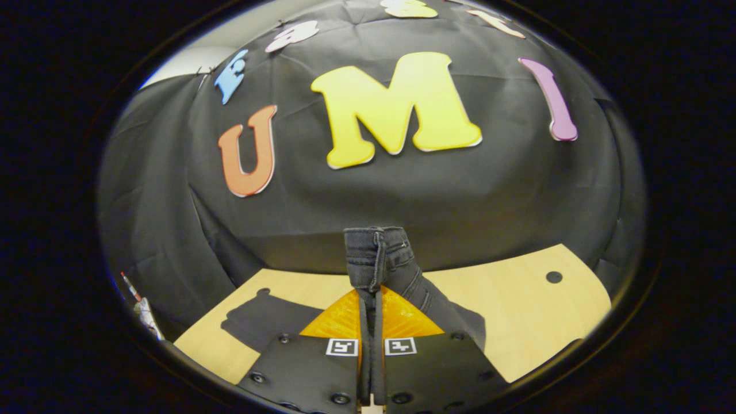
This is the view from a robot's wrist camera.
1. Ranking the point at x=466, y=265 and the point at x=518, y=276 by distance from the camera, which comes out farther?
The point at x=466, y=265 is deeper.
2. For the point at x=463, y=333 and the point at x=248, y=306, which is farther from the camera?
The farther one is the point at x=248, y=306.
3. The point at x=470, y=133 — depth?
That's 329 mm.
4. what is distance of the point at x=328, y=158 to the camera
It's 432 mm away.
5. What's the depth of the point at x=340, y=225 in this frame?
It's about 487 mm away.
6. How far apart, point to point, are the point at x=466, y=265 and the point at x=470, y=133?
Looks like 408 mm.
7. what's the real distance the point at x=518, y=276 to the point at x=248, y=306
~787 mm
